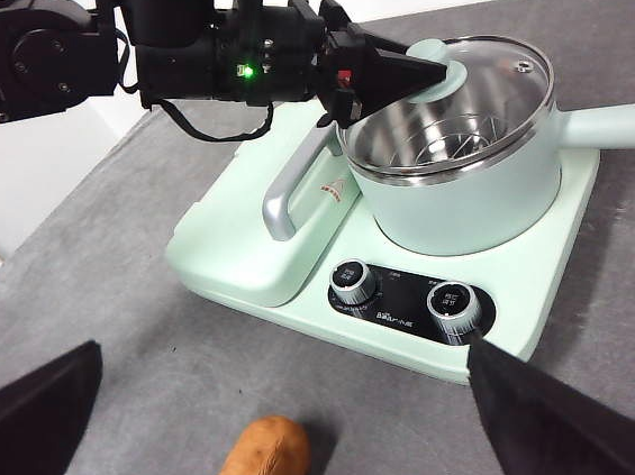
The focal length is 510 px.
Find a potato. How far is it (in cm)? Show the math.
Location: (262, 463)
Edges: (225, 460), (309, 460)
Size in pixels = 309 - 225 = 84 px
Actual size ≈ 6.3 cm
Distance from the camera = focal length × actual size / size in pixels = 510 × 6.3 / 84 = 38.2 cm
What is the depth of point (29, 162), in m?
1.476
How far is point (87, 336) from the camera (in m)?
0.634
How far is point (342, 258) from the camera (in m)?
0.451
